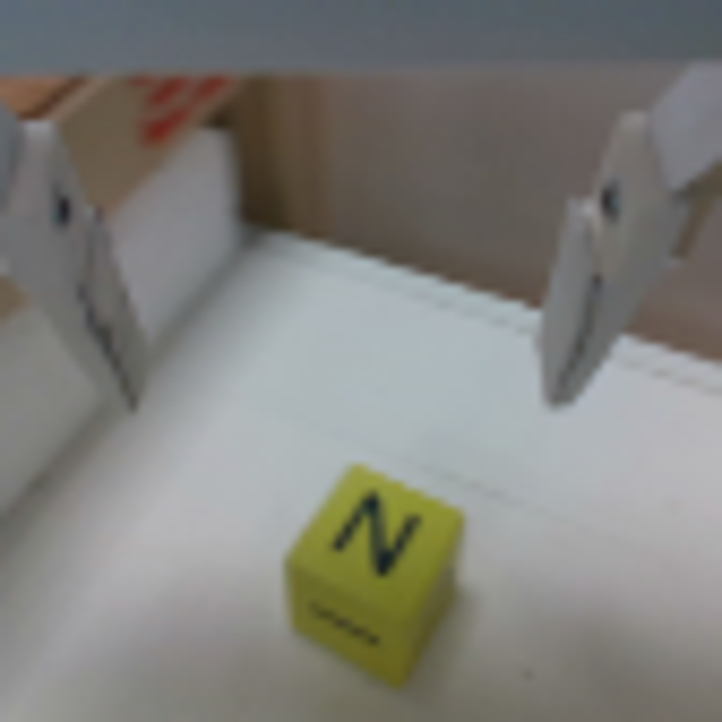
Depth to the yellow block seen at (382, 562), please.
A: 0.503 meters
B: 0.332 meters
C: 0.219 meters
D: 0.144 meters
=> C
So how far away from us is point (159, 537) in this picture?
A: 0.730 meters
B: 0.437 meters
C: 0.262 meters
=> C
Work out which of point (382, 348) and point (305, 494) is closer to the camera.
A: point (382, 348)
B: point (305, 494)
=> B
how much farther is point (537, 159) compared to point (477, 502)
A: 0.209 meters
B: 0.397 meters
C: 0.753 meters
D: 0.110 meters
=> D
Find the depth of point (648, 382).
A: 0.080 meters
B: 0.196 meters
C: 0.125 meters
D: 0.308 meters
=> D
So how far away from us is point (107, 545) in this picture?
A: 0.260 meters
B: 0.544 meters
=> A
